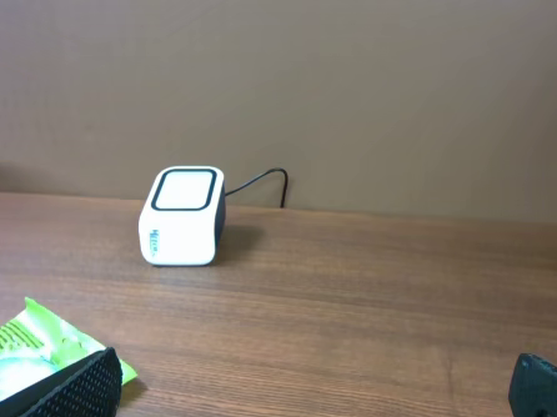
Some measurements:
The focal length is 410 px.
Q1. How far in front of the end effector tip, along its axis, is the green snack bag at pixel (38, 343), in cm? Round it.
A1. Estimated 19 centimetres.

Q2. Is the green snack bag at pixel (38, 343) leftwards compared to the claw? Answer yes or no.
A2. Yes

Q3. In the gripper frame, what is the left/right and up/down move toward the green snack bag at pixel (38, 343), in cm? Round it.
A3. Move 23 centimetres to the left and 16 centimetres down.

